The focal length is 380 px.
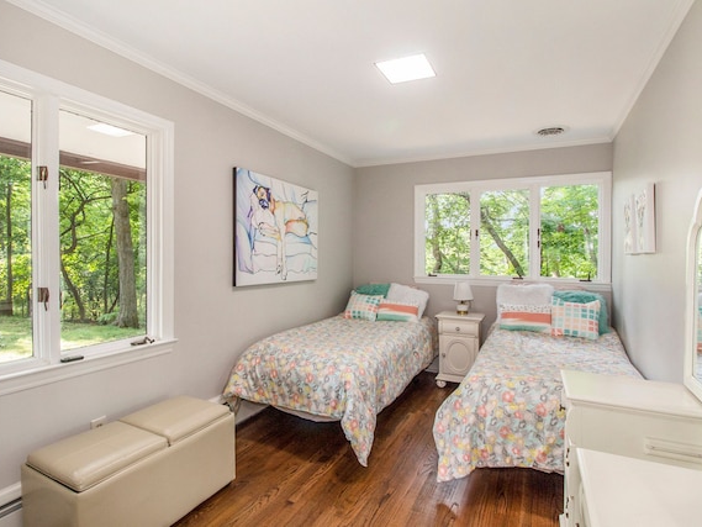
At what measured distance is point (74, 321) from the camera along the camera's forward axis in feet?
6.68

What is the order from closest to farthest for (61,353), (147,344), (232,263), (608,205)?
(61,353), (147,344), (232,263), (608,205)

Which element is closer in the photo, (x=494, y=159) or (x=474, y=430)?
(x=474, y=430)

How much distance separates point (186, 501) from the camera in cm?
187

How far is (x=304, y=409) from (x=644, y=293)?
2.29m

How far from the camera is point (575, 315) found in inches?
126

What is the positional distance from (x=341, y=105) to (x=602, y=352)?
2.64 meters

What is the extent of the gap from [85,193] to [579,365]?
3.09 meters

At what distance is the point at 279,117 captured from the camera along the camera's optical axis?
3.21 metres

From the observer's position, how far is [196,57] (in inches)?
88.5

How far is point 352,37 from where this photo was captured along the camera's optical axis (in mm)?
2012

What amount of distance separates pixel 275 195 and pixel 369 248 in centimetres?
166

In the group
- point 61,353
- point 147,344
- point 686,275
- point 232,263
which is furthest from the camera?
point 232,263

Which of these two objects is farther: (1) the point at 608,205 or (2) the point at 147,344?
(1) the point at 608,205

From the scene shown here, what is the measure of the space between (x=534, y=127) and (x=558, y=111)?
38cm

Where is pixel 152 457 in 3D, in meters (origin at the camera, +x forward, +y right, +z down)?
(1.72, -0.89, 0.87)

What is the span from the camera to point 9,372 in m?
1.74

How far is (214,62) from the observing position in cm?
230

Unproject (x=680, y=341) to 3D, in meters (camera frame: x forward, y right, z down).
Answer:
(1.72, 1.50, 0.35)

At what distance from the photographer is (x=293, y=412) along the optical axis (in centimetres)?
265

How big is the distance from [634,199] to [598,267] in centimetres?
134

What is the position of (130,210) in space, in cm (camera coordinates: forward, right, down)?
(233, -134, -32)

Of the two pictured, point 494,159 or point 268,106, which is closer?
point 268,106
